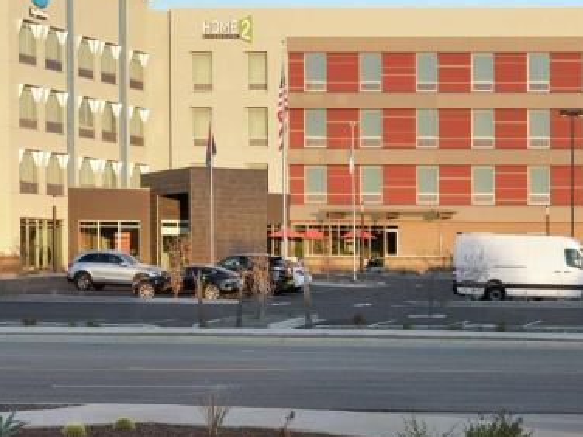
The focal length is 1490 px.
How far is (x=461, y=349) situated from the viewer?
105 feet

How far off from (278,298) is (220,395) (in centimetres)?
3669

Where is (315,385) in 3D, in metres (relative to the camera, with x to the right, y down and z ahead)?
(0.35, 2.51, 22.53)

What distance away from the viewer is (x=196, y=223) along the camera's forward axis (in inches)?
2925

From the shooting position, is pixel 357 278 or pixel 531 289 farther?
pixel 357 278

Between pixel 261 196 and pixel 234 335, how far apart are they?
1662 inches

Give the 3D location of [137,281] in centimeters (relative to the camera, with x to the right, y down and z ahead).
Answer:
(-598, 244, 5736)

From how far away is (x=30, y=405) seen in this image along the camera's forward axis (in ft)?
61.3

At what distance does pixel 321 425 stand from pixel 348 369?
30.9ft

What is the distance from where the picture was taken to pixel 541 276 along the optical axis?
58.5 metres

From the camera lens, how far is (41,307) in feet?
160

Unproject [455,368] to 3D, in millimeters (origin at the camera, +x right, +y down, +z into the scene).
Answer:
(2845, 2618, 26349)

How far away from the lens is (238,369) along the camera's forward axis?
25.6m

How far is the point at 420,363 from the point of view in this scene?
27.5 meters

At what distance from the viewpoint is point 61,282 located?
6619cm

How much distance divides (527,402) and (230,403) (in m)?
4.05

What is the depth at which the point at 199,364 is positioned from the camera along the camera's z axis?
26.7m

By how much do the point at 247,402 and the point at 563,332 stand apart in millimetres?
18342

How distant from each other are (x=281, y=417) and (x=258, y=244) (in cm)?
5948
